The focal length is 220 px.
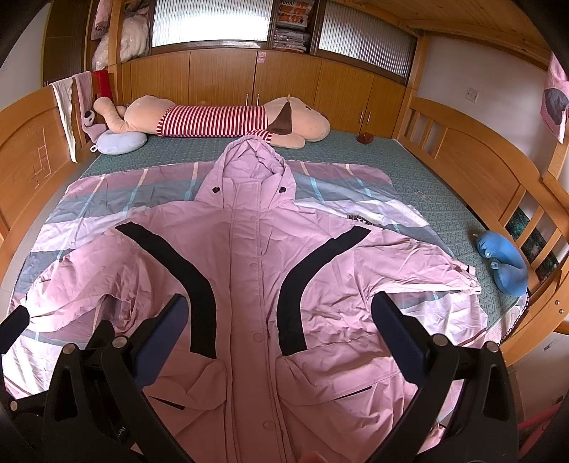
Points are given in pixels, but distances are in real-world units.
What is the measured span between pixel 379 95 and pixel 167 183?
1.446 m

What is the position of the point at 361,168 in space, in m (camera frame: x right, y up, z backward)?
(0.355, 0.286, -0.906)

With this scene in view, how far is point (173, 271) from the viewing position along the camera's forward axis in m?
0.401

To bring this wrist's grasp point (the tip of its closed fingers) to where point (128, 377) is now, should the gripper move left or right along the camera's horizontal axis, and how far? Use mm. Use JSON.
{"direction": "left", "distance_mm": 50}

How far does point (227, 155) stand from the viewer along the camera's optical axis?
65.4cm

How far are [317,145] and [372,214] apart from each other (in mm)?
568

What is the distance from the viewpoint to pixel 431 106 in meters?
1.006

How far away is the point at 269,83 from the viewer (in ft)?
3.569

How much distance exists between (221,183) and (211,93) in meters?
0.889

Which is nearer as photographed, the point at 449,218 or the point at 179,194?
the point at 179,194

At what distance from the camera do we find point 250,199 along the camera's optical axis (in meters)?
0.562

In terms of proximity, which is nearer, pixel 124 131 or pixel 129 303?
pixel 129 303

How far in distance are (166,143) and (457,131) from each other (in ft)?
5.236

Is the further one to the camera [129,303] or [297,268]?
[297,268]

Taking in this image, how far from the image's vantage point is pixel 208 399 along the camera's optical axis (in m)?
0.226

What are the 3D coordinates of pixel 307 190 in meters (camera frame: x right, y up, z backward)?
(0.085, 0.141, -0.717)

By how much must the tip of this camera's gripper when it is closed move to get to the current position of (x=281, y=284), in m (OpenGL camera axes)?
(-0.001, -0.064, -0.290)

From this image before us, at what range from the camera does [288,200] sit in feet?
1.933

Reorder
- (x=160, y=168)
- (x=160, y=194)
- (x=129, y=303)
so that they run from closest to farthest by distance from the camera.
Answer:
(x=129, y=303) < (x=160, y=194) < (x=160, y=168)

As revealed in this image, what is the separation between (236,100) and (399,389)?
4.710 feet

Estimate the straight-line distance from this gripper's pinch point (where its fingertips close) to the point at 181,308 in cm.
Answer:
6.0

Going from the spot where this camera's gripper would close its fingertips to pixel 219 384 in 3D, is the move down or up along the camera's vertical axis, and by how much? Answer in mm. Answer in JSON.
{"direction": "down", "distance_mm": 184}

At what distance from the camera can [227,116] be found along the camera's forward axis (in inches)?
36.51

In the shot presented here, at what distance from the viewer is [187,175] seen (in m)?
0.702

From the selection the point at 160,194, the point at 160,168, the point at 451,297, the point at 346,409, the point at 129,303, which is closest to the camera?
the point at 346,409

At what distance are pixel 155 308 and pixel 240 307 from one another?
15.5 centimetres

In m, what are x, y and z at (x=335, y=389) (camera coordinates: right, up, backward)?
(0.074, -0.217, -0.241)
